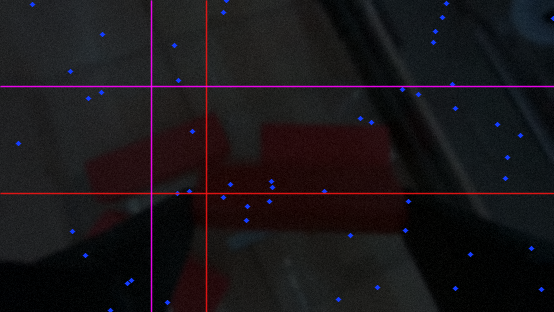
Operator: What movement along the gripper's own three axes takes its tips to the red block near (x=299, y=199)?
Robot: 0.003 metres to the left, 0.009 metres up and 0.013 metres back, gripper frame.
